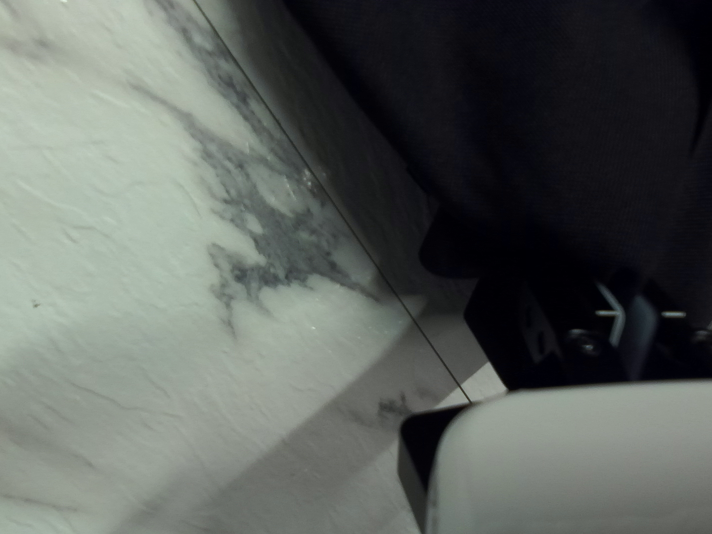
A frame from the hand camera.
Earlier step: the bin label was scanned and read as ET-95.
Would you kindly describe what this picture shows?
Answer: A white surface with grey marbling and a thin dark seam lies beside dark fabric, with a black bracket and a pale rounded part at the lower right.
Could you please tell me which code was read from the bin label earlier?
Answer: ET-95
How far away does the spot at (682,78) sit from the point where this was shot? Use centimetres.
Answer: 12.7 cm
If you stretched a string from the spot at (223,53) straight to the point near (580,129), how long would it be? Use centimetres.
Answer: 9.7 cm
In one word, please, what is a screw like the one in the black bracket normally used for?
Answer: Fastening
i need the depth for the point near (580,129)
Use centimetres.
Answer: 12.4 cm
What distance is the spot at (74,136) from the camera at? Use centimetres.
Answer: 14.0 cm
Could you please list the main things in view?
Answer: Marbled surface, dark fabric, black bracket, pale rounded part
